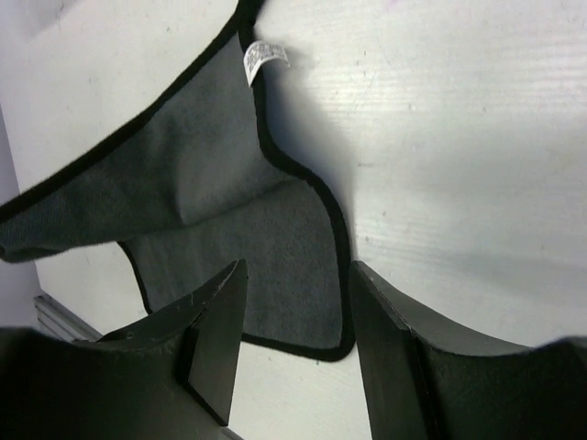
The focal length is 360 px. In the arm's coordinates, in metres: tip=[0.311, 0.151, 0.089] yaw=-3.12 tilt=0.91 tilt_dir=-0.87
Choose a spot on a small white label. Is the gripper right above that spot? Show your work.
Small white label: at (260, 52)
Spot straight below the gripper: (384, 234)
Offset right in the picture ≈ -0.074 m
Offset up in the picture ≈ 0.105 m
Picture right, in the arm's axes = (cos(yaw), sin(yaw)) = (cos(-3.12), sin(-3.12)) = (-1.000, -0.022)
Picture up, in the arm's axes = (-sin(yaw), cos(yaw)) = (0.022, -1.000)
Move = offset right × picture right + offset up × picture up = -0.074 × (-1.000, -0.022) + 0.105 × (0.022, -1.000) = (0.076, -0.103) m
New position = tip + move = (0.311, 0.151) + (0.076, -0.103) = (0.387, 0.048) m
Distance to move = √(0.076² + (-0.103)²) = 0.128 m
Lined up (within 0.02 m)? 0.128 ≥ 0.02, so no
